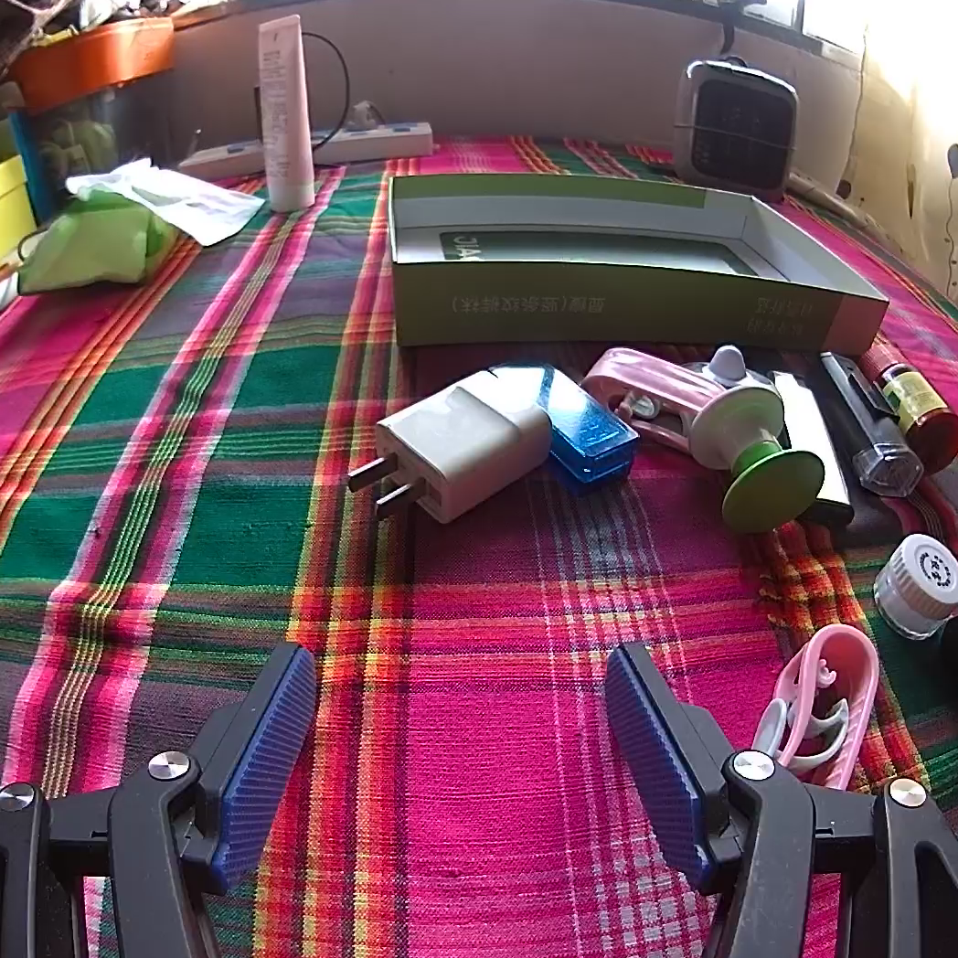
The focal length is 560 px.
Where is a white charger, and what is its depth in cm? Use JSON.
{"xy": [458, 445], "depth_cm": 14.6}
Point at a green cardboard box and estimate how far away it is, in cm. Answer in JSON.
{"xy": [458, 230], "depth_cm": 30.2}
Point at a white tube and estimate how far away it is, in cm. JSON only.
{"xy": [280, 41], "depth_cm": 25.8}
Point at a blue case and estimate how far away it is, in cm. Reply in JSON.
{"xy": [595, 445], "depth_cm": 15.4}
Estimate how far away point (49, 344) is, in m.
0.237
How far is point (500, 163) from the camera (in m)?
0.444
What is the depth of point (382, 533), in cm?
15.1
